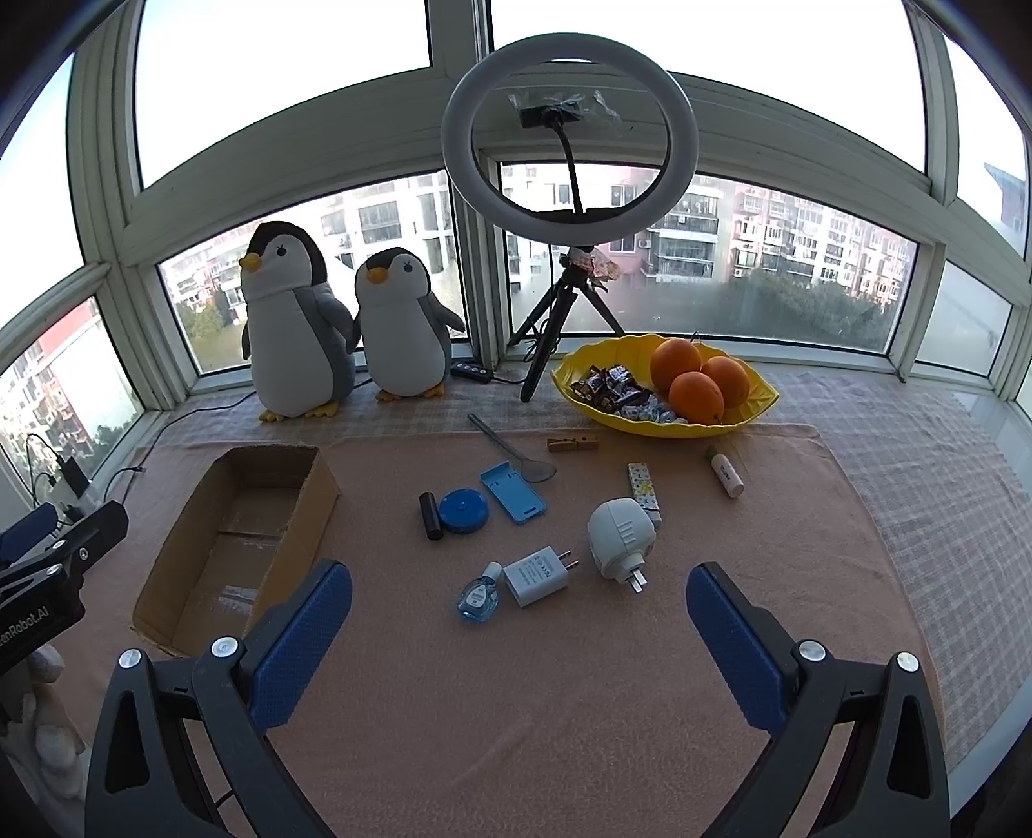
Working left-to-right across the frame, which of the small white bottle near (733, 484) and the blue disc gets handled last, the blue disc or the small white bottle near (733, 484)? the small white bottle
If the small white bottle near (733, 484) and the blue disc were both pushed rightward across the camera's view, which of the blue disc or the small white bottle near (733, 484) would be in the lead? the small white bottle
